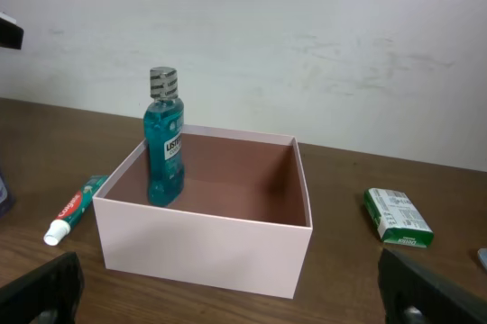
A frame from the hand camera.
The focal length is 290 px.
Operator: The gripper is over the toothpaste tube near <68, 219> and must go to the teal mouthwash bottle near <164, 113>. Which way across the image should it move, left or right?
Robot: right
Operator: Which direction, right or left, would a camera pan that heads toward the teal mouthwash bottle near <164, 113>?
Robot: left
